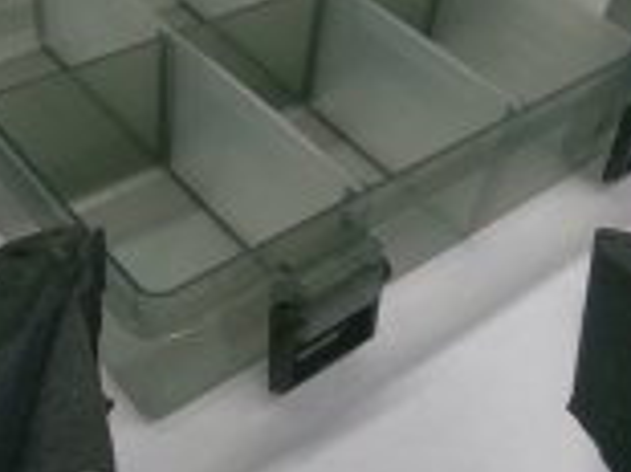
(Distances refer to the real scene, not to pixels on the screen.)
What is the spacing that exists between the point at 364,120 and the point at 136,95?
0.06 metres

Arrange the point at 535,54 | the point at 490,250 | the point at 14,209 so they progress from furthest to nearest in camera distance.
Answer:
1. the point at 535,54
2. the point at 490,250
3. the point at 14,209

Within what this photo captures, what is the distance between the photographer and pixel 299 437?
18.0 cm

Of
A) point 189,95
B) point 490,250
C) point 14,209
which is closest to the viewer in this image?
point 14,209

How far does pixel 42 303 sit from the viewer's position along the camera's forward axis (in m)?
0.08

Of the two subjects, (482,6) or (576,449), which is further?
(482,6)

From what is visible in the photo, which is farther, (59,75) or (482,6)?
(482,6)

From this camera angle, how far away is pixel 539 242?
0.23 metres

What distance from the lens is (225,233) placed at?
0.21 meters

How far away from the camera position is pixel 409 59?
0.22 metres

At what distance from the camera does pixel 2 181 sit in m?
0.17

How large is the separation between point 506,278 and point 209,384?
82 mm

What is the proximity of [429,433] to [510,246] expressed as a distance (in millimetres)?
63

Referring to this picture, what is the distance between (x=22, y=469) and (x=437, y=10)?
21.9cm

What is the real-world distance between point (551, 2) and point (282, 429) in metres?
0.14

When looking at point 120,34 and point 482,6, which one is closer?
point 120,34

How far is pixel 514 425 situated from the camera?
0.19 meters

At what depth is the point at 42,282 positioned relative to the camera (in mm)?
84

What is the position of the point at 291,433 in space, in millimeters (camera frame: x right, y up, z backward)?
(-5, -40, -180)

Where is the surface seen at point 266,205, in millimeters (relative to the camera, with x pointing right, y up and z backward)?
(-11, 7, -198)

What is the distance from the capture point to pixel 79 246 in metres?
0.09

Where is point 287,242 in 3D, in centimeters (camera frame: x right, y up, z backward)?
(-0.5, -0.1, -16.1)

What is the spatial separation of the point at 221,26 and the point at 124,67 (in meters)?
0.03
